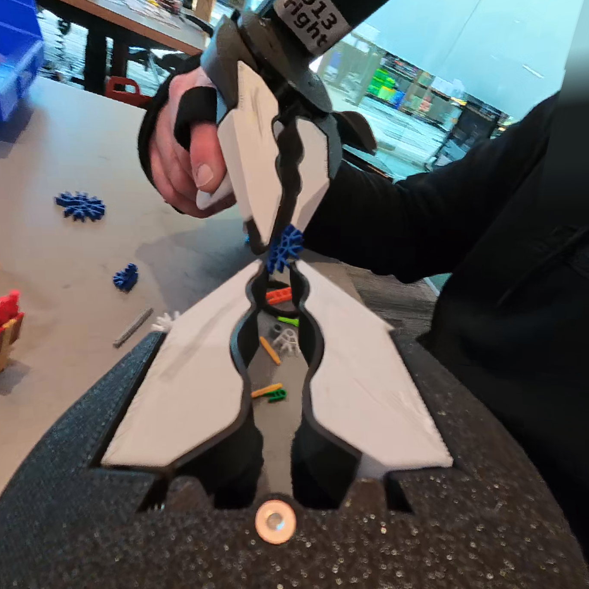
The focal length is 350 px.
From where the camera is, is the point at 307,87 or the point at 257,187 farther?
the point at 307,87

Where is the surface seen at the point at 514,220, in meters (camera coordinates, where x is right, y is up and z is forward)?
(0.208, 0.071, 0.338)

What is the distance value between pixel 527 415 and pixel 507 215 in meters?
0.192

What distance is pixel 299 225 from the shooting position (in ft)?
0.512

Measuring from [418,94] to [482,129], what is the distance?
106.8cm

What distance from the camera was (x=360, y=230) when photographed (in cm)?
41.1

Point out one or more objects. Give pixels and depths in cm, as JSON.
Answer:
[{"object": "grey table", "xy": [57, 138], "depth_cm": 36.0}]

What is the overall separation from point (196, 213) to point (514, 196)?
312mm

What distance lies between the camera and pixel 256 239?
14.2cm

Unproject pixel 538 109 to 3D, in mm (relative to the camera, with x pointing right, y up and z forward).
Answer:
(242, 186, 358)

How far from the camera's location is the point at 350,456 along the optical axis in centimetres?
6.5

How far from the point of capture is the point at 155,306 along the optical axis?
0.250 metres

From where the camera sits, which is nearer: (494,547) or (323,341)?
(494,547)

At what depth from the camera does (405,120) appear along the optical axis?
410.3 cm

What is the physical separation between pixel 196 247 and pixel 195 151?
0.520ft

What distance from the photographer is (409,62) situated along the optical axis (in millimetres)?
3678

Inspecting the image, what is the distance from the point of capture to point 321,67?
429.8 cm

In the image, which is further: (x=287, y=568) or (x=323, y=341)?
(x=323, y=341)
